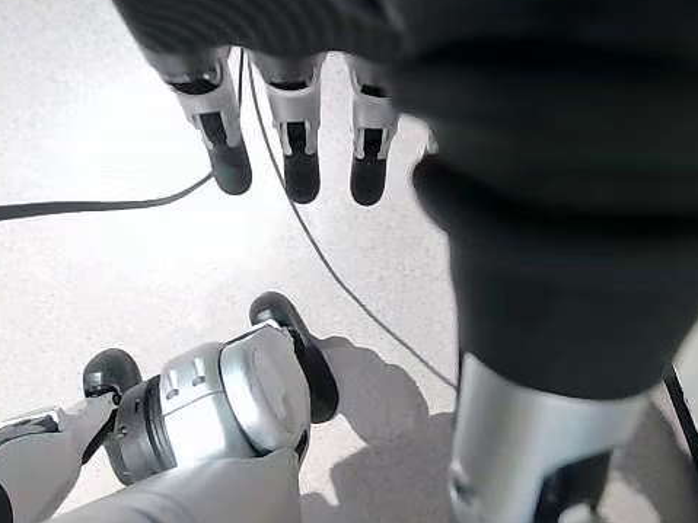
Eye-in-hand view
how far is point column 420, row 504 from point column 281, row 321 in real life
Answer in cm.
around 31.5 cm

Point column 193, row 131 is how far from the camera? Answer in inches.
around 24.1 in

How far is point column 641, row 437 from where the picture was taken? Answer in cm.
around 57.6 cm

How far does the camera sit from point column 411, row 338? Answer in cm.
around 59.1 cm

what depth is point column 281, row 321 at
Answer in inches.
around 22.2 in

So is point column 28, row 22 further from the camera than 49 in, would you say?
no

